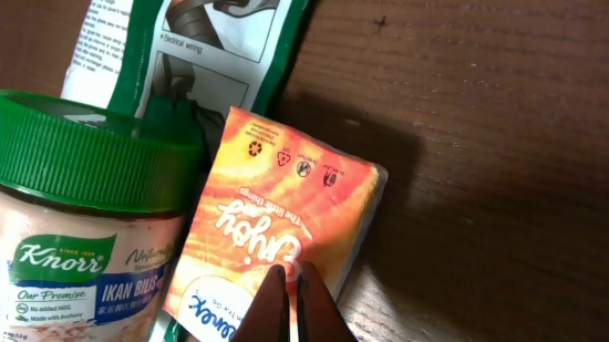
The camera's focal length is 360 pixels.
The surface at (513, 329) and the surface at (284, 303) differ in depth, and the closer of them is the surface at (284, 303).
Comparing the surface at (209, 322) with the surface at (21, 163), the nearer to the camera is the surface at (21, 163).
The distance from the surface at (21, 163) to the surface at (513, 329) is 140 mm.
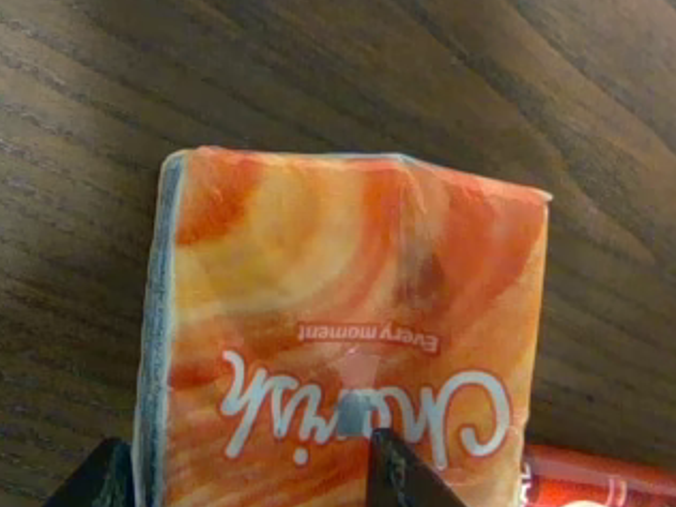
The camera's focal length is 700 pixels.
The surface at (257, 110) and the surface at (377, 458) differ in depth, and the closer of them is the surface at (377, 458).
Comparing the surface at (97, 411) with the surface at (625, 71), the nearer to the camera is the surface at (97, 411).
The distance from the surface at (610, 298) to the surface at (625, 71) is 46 mm.
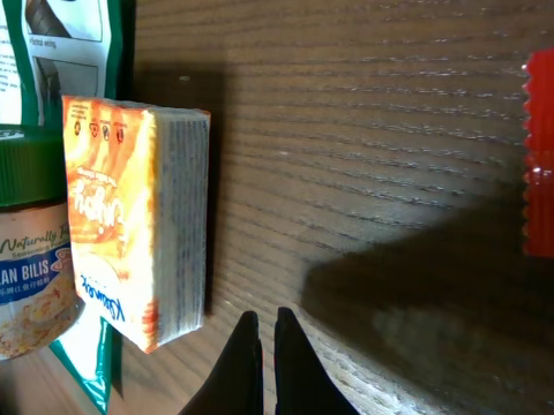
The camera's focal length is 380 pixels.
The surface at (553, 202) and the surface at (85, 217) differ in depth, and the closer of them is the surface at (553, 202).
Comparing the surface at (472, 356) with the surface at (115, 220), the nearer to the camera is the surface at (472, 356).
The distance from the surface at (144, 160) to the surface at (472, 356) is 89 mm.
